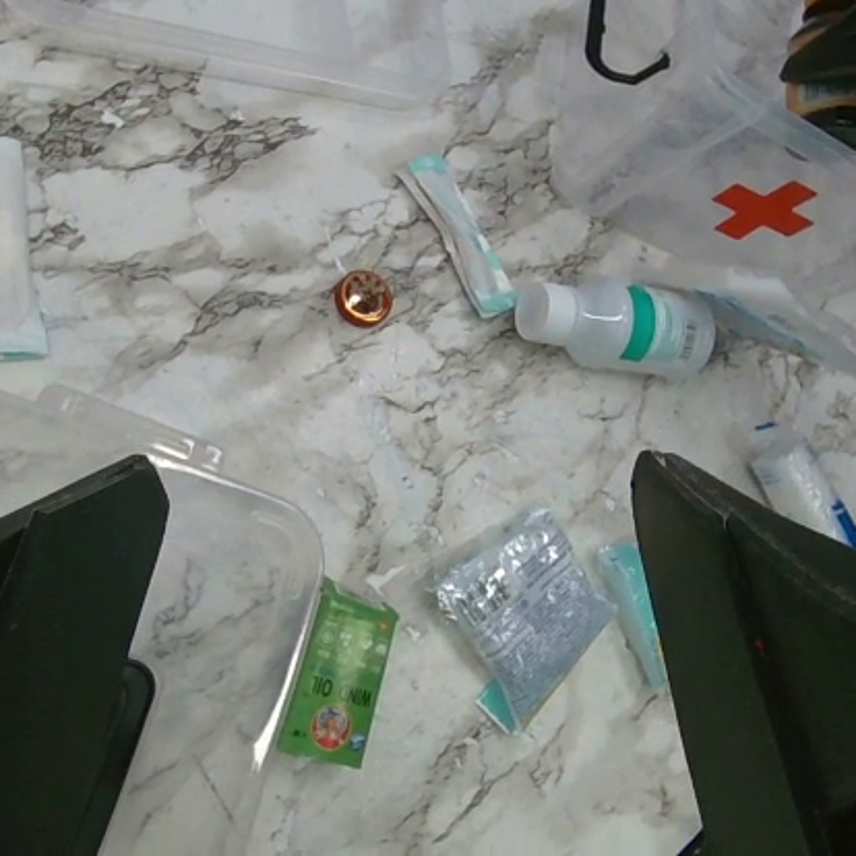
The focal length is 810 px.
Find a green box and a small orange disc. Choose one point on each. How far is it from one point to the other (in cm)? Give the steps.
Green box: pixel (333, 701), depth ≈ 29.1 cm
Small orange disc: pixel (360, 296), depth ≈ 36.4 cm
Offset in the image plane ≈ 15.2 cm
Depth offset = 36.4 − 29.1 = 7.3 cm
Distance = √(offset in the image plane² + depth offset²) = √(15.2² + 7.3²) = 16.9 cm
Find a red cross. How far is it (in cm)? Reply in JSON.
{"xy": [755, 209], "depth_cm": 43.5}
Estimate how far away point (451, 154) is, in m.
0.422
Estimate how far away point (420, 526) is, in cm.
35.2
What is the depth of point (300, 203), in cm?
37.0
